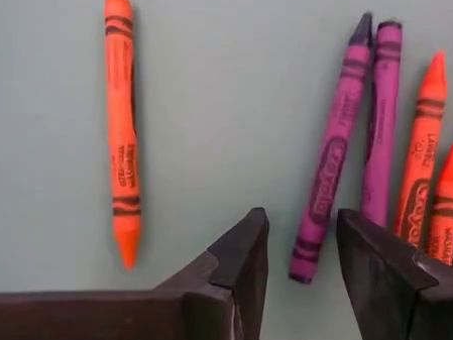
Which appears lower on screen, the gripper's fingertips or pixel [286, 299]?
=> pixel [286, 299]
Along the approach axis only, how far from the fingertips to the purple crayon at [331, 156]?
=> 0.8 cm
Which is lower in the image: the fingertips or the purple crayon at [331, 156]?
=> the fingertips
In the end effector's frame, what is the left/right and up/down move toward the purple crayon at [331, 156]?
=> right 1.0 cm / up 2.1 cm
